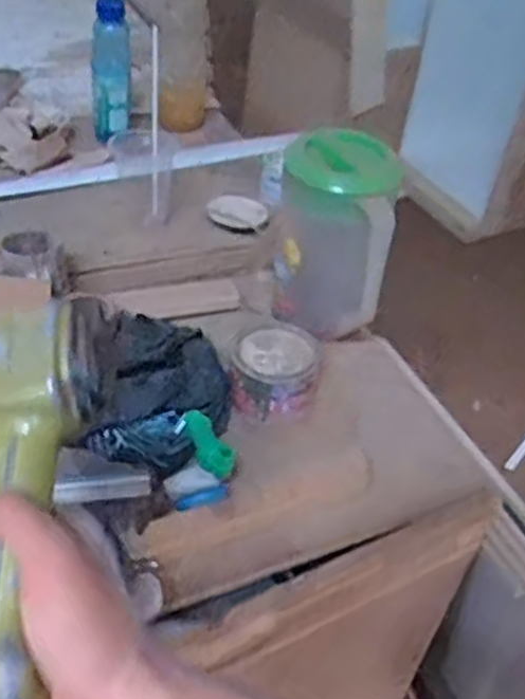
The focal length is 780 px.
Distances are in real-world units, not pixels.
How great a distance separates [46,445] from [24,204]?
2.703ft

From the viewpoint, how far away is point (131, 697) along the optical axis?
1.035 feet

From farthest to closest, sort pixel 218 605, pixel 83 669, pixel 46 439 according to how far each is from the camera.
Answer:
1. pixel 218 605
2. pixel 46 439
3. pixel 83 669

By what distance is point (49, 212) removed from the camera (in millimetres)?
1119

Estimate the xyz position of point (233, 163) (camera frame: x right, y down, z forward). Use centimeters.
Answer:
(-4.3, -27.8, 117.8)

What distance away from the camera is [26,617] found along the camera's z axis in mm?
317

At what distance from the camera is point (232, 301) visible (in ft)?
3.33

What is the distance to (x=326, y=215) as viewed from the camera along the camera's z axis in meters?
0.84

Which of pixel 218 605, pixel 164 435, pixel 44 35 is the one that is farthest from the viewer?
pixel 44 35

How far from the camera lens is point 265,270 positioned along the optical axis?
1.09 metres

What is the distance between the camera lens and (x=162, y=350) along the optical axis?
2.810ft

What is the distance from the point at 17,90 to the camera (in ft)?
4.65

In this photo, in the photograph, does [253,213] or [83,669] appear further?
[253,213]

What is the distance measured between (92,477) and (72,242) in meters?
0.50

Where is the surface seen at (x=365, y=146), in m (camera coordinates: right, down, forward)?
(0.113, -0.222, 0.861)

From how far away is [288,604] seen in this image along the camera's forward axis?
73.9 centimetres

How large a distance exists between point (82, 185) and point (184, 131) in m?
0.39

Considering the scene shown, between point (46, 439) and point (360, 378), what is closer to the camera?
point (46, 439)

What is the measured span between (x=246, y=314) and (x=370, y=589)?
0.40 m

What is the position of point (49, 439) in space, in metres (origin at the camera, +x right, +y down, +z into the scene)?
(-0.100, 0.042, 0.366)

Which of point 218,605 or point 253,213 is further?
point 253,213

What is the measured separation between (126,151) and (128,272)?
0.18 m

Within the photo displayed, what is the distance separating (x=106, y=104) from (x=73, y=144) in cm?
10.2
